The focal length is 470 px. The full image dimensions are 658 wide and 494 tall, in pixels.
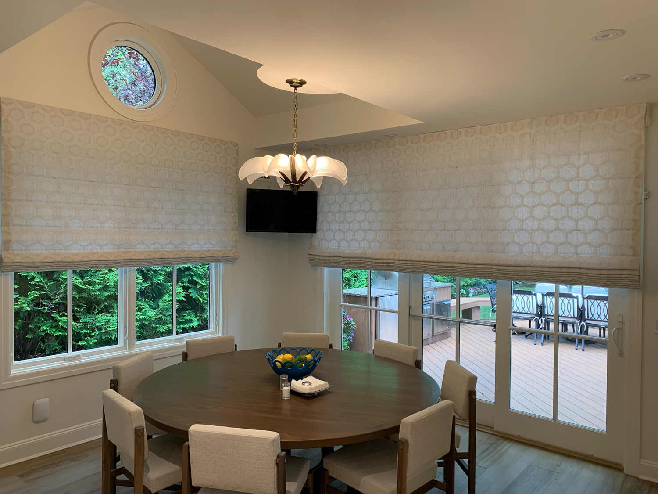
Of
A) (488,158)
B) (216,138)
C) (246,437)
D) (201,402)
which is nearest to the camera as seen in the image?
(246,437)

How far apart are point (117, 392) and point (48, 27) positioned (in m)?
2.67

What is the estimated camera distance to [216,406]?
2520 millimetres

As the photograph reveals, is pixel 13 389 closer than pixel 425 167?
Yes

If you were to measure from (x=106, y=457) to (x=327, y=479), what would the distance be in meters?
1.24

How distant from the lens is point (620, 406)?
11.4 feet

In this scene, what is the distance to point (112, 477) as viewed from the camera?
2.64 metres

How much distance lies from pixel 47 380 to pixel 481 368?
357cm

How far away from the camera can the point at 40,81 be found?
11.4ft

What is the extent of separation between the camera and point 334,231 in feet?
16.3

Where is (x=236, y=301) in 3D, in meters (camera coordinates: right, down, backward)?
(-0.98, 0.58, -5.01)

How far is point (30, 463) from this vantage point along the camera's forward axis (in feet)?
11.4

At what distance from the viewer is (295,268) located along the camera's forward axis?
17.8 ft

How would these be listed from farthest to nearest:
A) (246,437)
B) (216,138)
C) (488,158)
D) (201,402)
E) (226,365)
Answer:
(216,138) → (488,158) → (226,365) → (201,402) → (246,437)

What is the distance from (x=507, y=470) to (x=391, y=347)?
46.3 inches

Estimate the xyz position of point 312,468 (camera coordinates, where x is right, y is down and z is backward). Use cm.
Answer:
(-11, 153, -328)

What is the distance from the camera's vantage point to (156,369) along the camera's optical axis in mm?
4316

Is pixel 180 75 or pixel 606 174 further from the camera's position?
pixel 180 75

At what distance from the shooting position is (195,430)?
2.07m

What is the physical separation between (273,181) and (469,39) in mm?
3304

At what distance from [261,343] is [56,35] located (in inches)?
136

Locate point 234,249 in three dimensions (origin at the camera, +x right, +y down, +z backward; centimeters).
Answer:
(-98, 3, -486)

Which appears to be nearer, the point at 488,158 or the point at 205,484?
the point at 205,484
